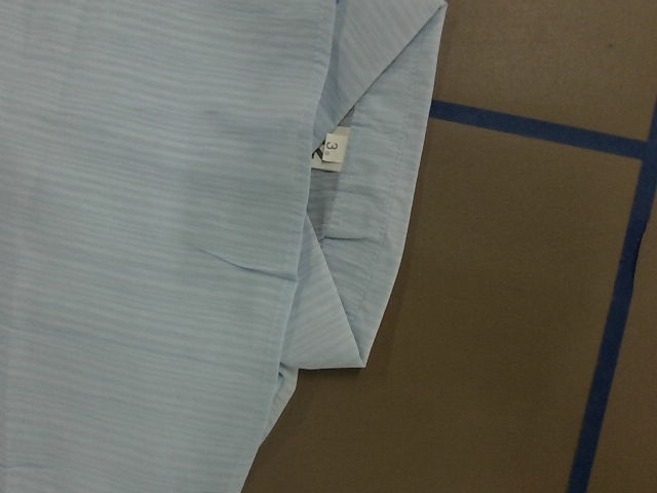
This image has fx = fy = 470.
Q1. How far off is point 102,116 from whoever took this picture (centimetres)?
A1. It's about 26.5 centimetres away.

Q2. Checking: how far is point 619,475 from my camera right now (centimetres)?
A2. It's 24.2 centimetres away.

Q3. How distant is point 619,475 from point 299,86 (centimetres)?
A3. I get 26.3 centimetres.

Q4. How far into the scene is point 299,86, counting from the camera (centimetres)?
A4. Around 25.8 centimetres.

